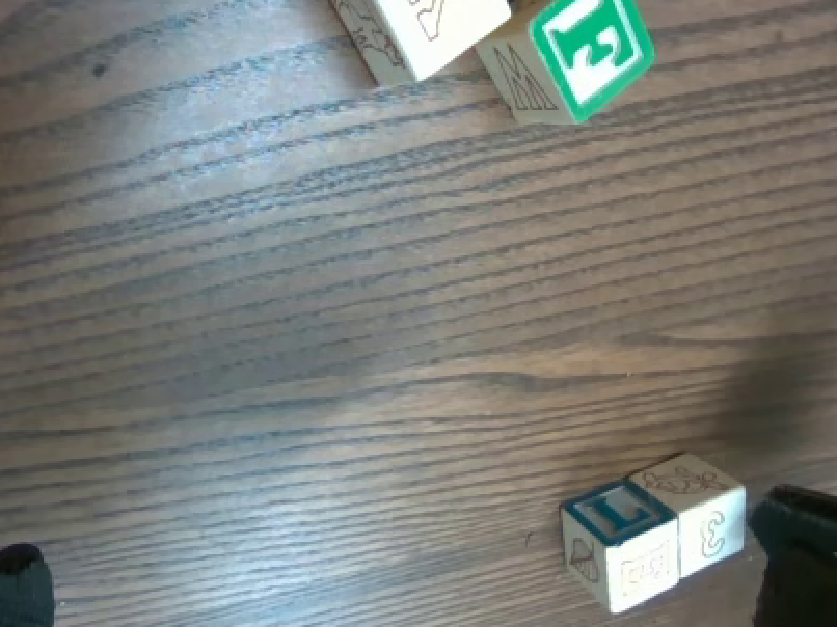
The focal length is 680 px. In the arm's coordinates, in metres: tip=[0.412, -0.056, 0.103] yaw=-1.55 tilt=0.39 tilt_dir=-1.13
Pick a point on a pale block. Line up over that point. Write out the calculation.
Pale block: pixel (570, 52)
Spot straight below the gripper: (255, 355)
Error right in the picture ~ 0.077 m
Error up in the picture ~ 0.081 m
Picture right, in the arm's axes = (cos(yaw), sin(yaw)) = (cos(-1.55), sin(-1.55)) = (0.021, -1.000)
Picture up, in the arm's axes = (-sin(yaw), cos(yaw)) = (1.000, 0.021)
Move = error right * picture right + error up * picture up = 0.077 * (0.021, -1.000) + 0.081 * (1.000, 0.021) = (0.083, -0.075) m
Target = tip + move = (0.412, -0.056) + (0.083, -0.075) = (0.495, -0.131) m
Length of the move = sqrt(0.083**2 + (-0.075)**2) = 0.112 m
Lined up before the move (within 0.02 m)? 0.112 >= 0.02, so no
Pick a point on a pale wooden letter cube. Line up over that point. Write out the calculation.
Pale wooden letter cube: pixel (690, 486)
Spot straight below the gripper: (255, 355)
Error right in the picture ~ 0.158 m
Error up in the picture ~ -0.064 m
Picture right, in the arm's axes = (cos(yaw), sin(yaw)) = (cos(-1.55), sin(-1.55)) = (0.021, -1.000)
Picture up, in the arm's axes = (-sin(yaw), cos(yaw)) = (1.000, 0.021)
Move = error right * picture right + error up * picture up = 0.158 * (0.021, -1.000) + (-0.064) * (1.000, 0.021) = (-0.061, -0.159) m
Target = tip + move = (0.412, -0.056) + (-0.061, -0.159) = (0.351, -0.215) m
Length of the move = sqrt((-0.061)**2 + (-0.159)**2) = 0.170 m
Lined up before the move (within 0.02 m)? 0.170 >= 0.02, so no
